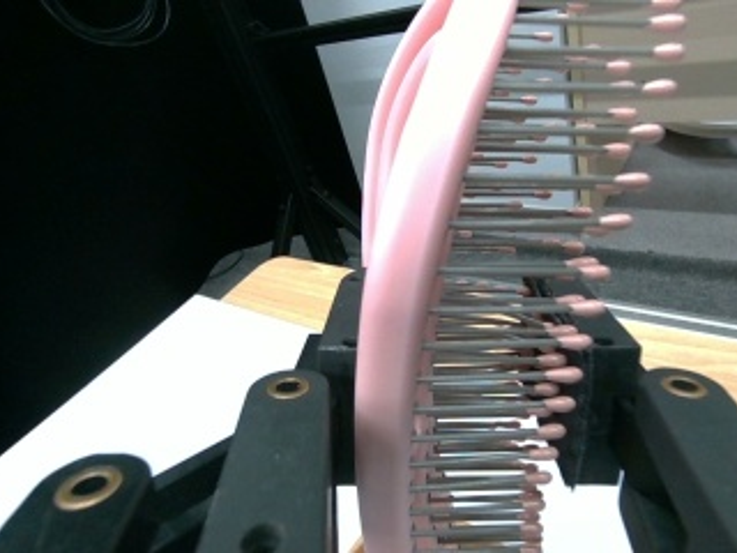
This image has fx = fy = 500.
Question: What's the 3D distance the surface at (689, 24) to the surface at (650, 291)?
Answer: 60cm

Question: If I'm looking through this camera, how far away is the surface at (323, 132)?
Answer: 146cm

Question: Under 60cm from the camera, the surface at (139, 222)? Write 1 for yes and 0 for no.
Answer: 0

